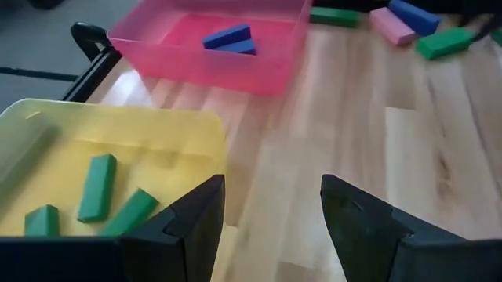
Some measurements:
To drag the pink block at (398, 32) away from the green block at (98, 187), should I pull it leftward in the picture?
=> No.
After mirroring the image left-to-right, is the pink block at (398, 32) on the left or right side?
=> Left.
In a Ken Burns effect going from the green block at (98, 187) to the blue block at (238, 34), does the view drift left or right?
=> Right.
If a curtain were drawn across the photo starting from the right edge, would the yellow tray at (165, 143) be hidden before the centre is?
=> No.
